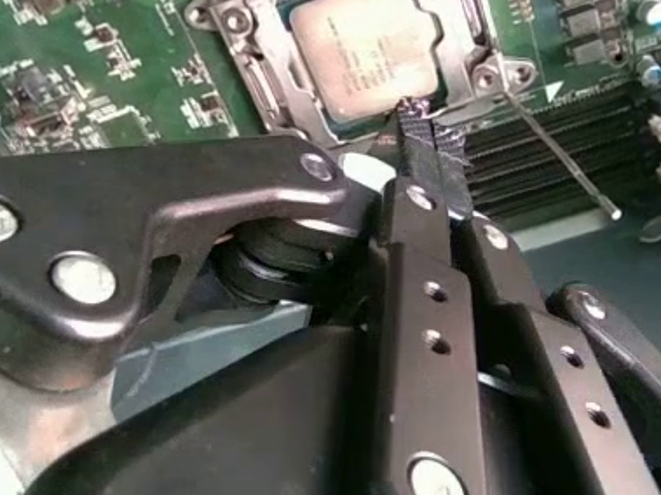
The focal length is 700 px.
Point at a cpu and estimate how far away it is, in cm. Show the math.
Location: (365, 56)
Endpoints: (310, 71), (433, 21)
Span in pixels = √((433 − 310)² + (71 − 21)²) = 133 px
Real span ≈ 4.3 cm
Depth = focal length × real span ÷ span in pixels = 700 × 4.3 ÷ 133 = 22.6 cm
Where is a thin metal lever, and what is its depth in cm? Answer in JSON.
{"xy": [578, 171], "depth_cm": 24.3}
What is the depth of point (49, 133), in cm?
24.6
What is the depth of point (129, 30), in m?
0.23
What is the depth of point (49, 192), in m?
0.08
